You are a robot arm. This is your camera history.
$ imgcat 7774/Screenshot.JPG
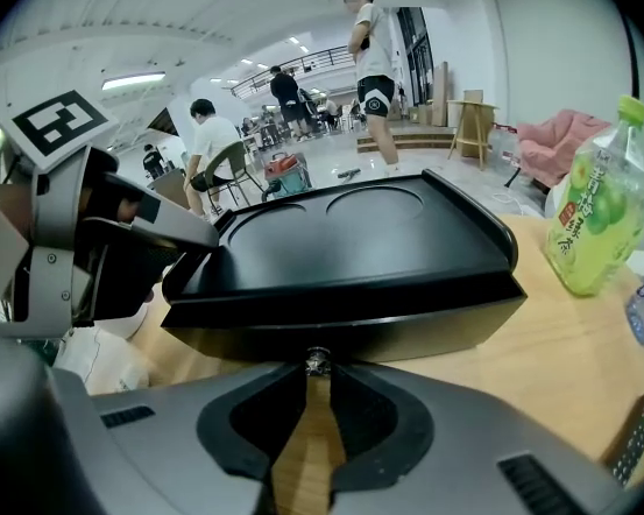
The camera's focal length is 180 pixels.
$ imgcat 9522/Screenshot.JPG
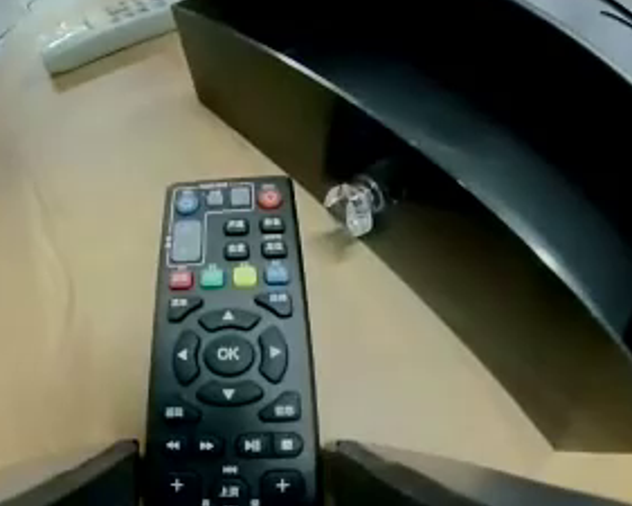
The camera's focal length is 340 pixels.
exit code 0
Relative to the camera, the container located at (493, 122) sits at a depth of 0.2 meters.
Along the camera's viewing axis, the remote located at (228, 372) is 0.1 meters out.
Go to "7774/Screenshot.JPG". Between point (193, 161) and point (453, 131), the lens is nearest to point (193, 161).
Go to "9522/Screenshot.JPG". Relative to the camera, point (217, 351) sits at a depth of 0.1 meters.
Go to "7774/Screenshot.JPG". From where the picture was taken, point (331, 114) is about 5.5 meters away.
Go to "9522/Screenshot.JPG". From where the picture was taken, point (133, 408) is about 0.1 meters away.
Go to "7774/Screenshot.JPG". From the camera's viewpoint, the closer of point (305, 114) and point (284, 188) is point (284, 188).
